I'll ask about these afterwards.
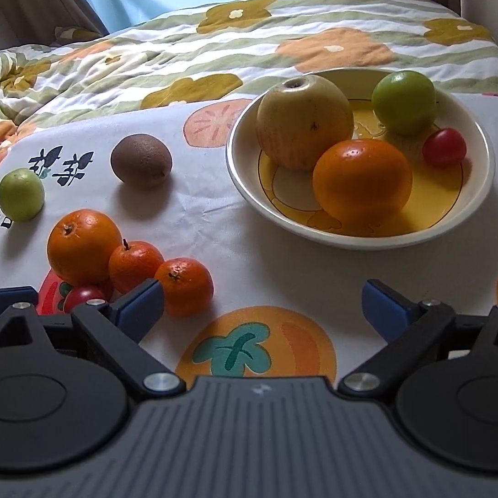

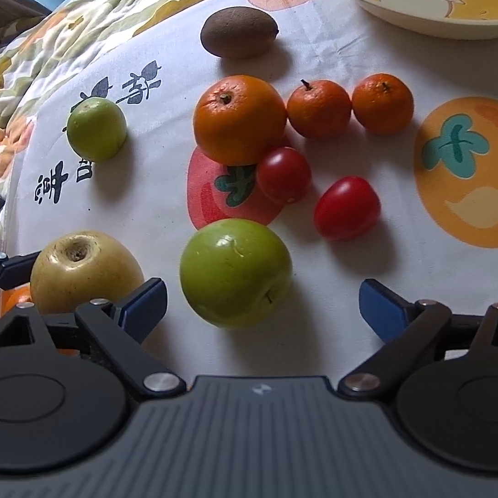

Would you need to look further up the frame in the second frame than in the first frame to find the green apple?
no
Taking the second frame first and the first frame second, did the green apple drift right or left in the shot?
right
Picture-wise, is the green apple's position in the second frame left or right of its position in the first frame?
left
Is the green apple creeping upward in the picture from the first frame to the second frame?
no
